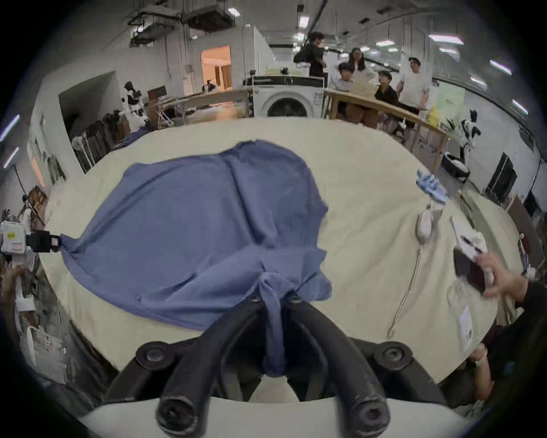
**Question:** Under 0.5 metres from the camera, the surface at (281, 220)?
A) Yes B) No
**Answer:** A)

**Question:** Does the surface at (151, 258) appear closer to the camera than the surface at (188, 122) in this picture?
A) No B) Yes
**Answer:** B)

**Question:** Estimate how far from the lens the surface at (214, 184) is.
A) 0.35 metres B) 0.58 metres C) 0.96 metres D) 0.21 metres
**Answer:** A)

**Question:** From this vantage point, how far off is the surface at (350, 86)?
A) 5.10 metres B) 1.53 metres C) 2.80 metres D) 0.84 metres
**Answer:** B)

